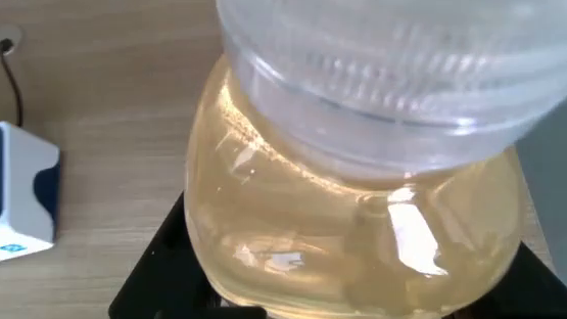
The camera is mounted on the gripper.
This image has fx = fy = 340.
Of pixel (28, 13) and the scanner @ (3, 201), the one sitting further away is pixel (28, 13).
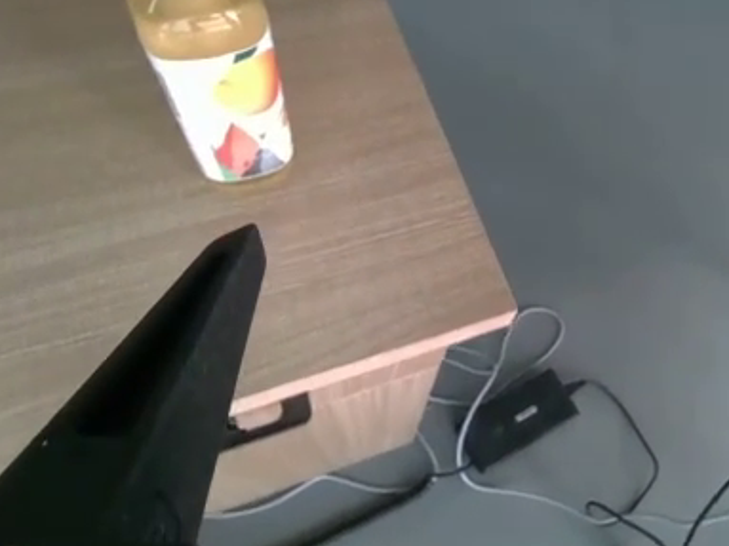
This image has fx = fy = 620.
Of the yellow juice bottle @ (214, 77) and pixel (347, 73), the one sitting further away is pixel (347, 73).
